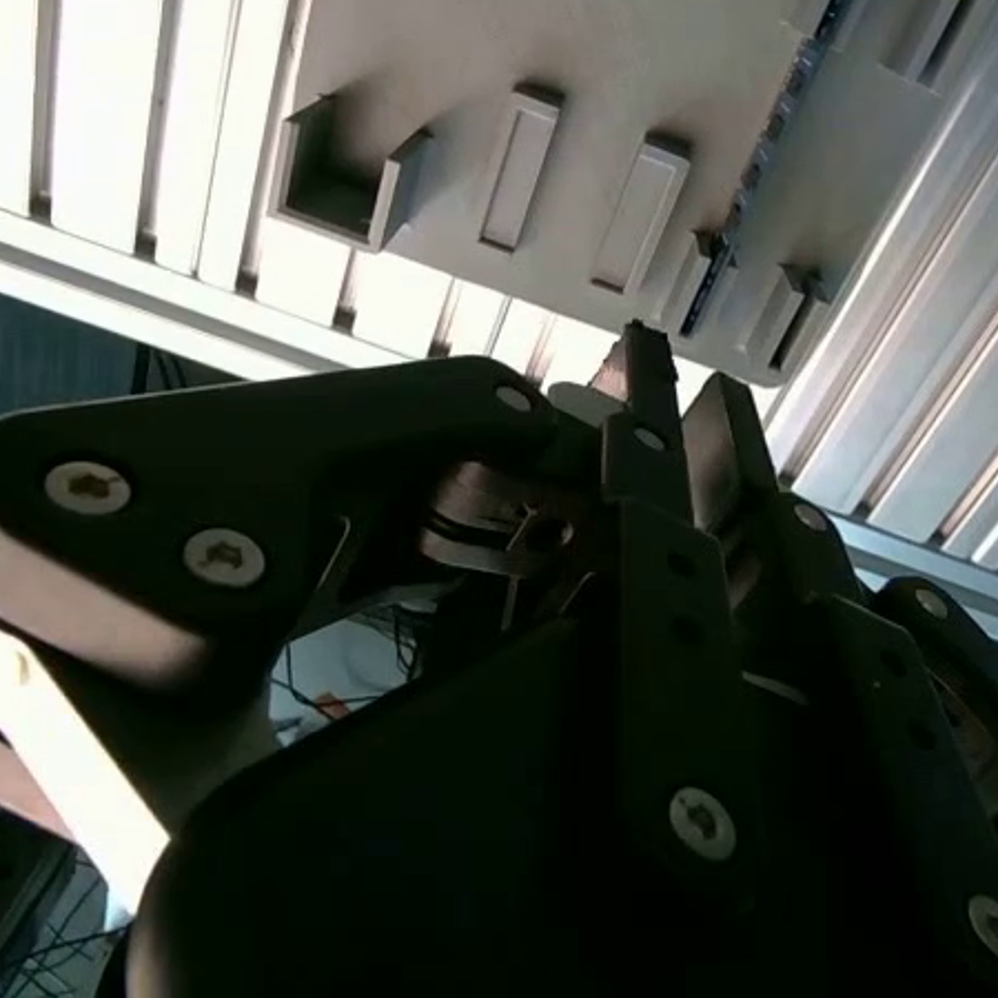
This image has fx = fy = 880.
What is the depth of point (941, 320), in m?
0.345
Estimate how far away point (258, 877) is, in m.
0.055
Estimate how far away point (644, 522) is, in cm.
9.9
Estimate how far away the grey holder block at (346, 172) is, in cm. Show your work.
Physical span ≈ 4.4 cm
Opposite edges: (281, 147), (411, 197)
Apparent span = √((411 − 281)² + (197 − 147)²) = 139 px
Distance = focal length × physical span / apparent span = 880 × 4.4 / 139 = 27.9 cm
